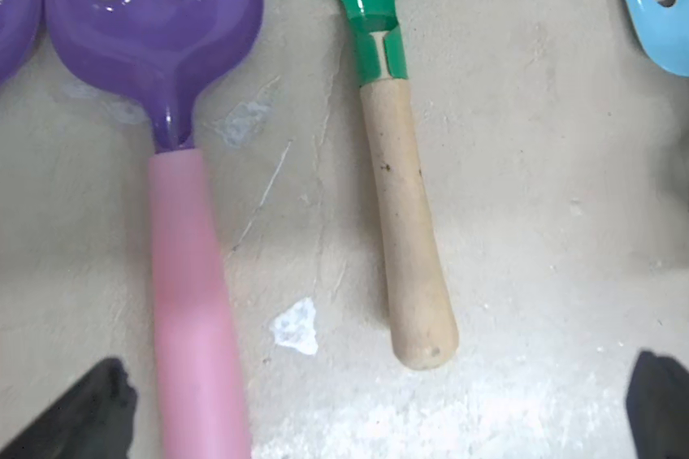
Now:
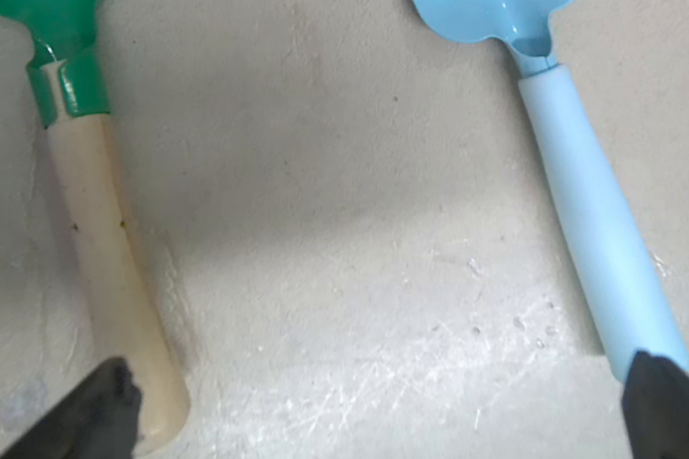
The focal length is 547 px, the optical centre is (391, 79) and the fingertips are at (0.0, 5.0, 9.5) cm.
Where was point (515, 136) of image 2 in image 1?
out of view
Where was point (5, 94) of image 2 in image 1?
[313, 52]
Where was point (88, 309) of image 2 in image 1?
[370, 243]
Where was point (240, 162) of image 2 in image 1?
[487, 144]
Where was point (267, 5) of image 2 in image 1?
[518, 19]
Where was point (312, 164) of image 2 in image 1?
[541, 156]
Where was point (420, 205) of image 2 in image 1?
[621, 206]
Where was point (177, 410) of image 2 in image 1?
[450, 345]
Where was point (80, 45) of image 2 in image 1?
[388, 23]
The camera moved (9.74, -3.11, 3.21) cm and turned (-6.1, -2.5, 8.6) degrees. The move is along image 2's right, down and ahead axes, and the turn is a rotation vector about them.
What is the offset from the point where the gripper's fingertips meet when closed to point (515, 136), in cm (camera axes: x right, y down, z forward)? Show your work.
Same point in image 1: out of view, so can't triangulate
Depth by eye ≈ 19.4 cm
Right of the camera = (x − centre x) × depth / focal length = (515 − 391) × 19.4 / 547 = 4.4 cm
Down from the camera = (y − centre y) × depth / focal length = (136 − 79) × 19.4 / 547 = 2.0 cm
Offset = (right, down, depth) − fingertips = (4.4, 2.0, 19.4) − (0.0, 5.0, 9.5) = (4.4, -3.0, 9.9) cm
Would closing now pinch that exact spot? no
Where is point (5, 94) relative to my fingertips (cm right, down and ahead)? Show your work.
Same point in image 1: (313, 52)
Lens distortion: small
With the camera's turn undone = (313, 52) rotated by (6.1, 2.5, -8.6) degrees = (329, 4)
Disparity in x = 329 − 5 = 324 px
Pixels from centre = 329 − 391 = -62 px
Depth = (focal length × move right − pixels from centre × move ahead) / disparity = (547 × 9.74 − (-62) × 3.21) / 324 = (5327.78 − (-199.02)) / 324 = 5526.8 / 324 = 17.1 cm
Right of the camera = (x − centre x) × depth / focal length = (5 − 391) × 17.1 / 547 = -12.1 cm
Down from the camera = (y − centre y) × depth / focal length = (94 − 79) × 17.1 / 547 = 0.5 cm
Offset = (right, down, depth) − fingertips = (-12.1, 0.5, 17.1) − (0.0, 5.0, 9.5) = (-12.1, -4.5, 7.6) cm
Would closing now pinch that exact spot? no
